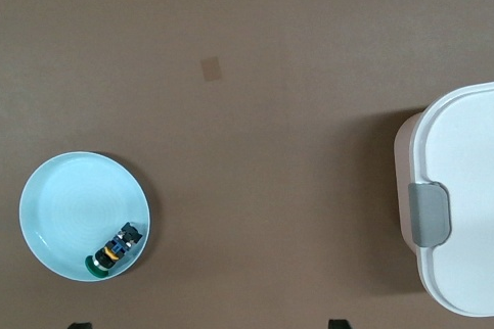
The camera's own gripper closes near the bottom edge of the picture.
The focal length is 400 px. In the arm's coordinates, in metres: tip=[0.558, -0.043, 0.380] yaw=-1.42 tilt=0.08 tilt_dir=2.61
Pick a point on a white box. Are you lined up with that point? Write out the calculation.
White box: pixel (490, 226)
Where the gripper would land: (246, 180)
Offset right in the picture ≈ 0.245 m
Offset up in the picture ≈ -0.024 m
Picture right, in the arm's axes = (cos(yaw), sin(yaw)) = (cos(-1.42), sin(-1.42)) = (0.150, -0.989)
Picture up, in the arm's axes = (-sin(yaw), cos(yaw)) = (0.989, 0.150)
Move = offset right × picture right + offset up × picture up = 0.245 × (0.150, -0.989) + (-0.024) × (0.989, 0.150) = (0.013, -0.246) m
Target = tip + move = (0.558, -0.043) + (0.013, -0.246) = (0.571, -0.289) m
Distance to move = √(0.013² + (-0.246)²) = 0.246 m
Lined up (within 0.02 m)? 0.246 ≥ 0.02, so no
